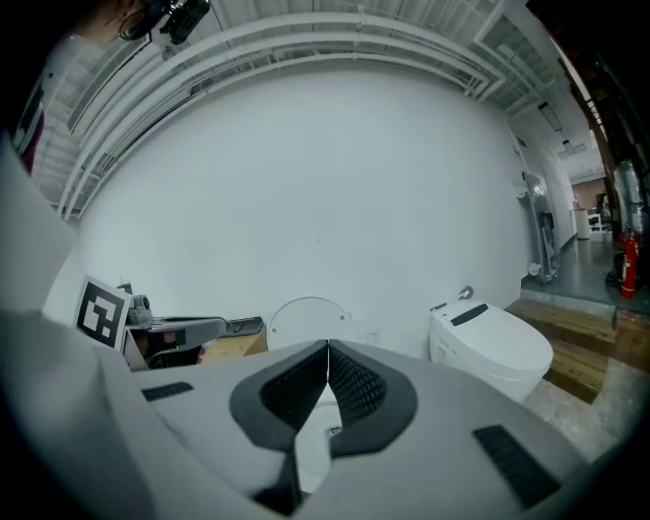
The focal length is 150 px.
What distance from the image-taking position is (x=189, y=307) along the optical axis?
2.547 ft

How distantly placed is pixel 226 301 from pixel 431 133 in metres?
1.789

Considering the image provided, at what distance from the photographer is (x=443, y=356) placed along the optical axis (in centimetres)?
59.5

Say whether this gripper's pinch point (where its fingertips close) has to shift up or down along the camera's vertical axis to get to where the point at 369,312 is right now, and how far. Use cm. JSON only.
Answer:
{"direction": "down", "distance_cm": 22.7}

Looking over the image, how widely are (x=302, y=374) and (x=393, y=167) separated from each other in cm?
105.0

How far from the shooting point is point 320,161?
78.4 centimetres

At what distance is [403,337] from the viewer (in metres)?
0.827

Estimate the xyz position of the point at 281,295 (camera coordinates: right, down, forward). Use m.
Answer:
(-0.240, 0.177, 0.797)

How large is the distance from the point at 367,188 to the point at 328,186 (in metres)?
0.216

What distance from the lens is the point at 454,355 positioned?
0.518 meters

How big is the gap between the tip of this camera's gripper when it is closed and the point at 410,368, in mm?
66

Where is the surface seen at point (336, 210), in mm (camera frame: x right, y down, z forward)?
(54, -275, 794)

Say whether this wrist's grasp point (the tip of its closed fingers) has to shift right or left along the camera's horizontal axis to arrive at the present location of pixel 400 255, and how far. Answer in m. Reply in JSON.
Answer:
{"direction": "right", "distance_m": 0.422}

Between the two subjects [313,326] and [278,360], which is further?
[313,326]

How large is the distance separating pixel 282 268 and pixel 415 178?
96.0 centimetres

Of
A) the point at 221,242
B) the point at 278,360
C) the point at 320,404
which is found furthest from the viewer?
the point at 221,242

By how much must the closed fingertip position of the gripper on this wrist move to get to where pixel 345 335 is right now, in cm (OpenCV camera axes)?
(8.4, 23.9, 46.6)

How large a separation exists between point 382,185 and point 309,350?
926 mm

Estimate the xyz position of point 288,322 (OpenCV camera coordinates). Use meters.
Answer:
(-0.149, 0.240, 0.576)

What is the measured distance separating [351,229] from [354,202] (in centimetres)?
14.9

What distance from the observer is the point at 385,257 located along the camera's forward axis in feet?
2.647

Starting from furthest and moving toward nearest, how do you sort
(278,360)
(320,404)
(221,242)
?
1. (221,242)
2. (320,404)
3. (278,360)

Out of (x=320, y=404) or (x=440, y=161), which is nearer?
(x=320, y=404)

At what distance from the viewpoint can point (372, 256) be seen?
0.805 m

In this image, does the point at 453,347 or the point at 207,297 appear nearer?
the point at 453,347

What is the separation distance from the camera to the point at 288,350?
8.6 cm

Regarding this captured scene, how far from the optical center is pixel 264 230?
0.782 meters
